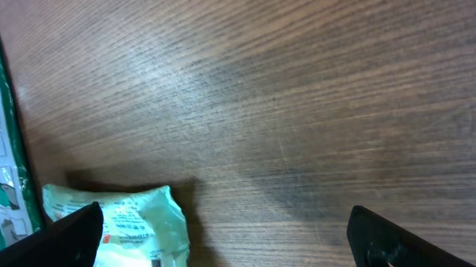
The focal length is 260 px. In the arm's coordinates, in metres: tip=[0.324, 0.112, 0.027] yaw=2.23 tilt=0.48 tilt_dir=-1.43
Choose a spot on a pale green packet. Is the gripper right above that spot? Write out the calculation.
Pale green packet: pixel (144, 235)
Where the gripper would land: (257, 179)
Error right in the image ≈ -0.056 m
Error up in the image ≈ -0.035 m
Image right, in the arm's axes = (cos(yaw), sin(yaw)) = (cos(2.23), sin(2.23)) = (-0.612, 0.790)
Image up, in the arm's axes = (-sin(yaw), cos(yaw)) = (-0.790, -0.612)
Move = error right · image right + error up · image up = -0.056 · (-0.612, 0.790) + (-0.035) · (-0.790, -0.612) = (0.062, -0.023) m
Goal = tip + move = (0.324, 0.112) + (0.062, -0.023) = (0.386, 0.089) m
Distance to move = √(0.062² + (-0.023)²) = 0.066 m
Lined up (within 0.02 m)? 0.066 ≥ 0.02, so no
